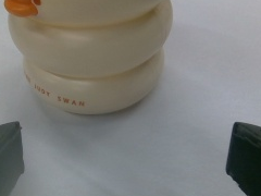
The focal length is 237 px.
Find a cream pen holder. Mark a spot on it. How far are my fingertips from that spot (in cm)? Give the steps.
Where the fingertips would meet: at (121, 130), depth ≈ 11.2 cm
Cream pen holder: at (90, 51), depth ≈ 11.8 cm
Ahead = object depth - fingertip depth = 11.8 - 11.2 = 0.6 cm
Right of the fingertips ≈ -1.5 cm
Down from the fingertips ≈ -3.9 cm
Straight-line distance = √(ahead² + right² + down²) = √(0.6² + (-1.5)² + (-3.9)²) = 4.2 cm
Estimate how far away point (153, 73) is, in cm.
15.5
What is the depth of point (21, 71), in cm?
19.7
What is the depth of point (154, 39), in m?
0.129
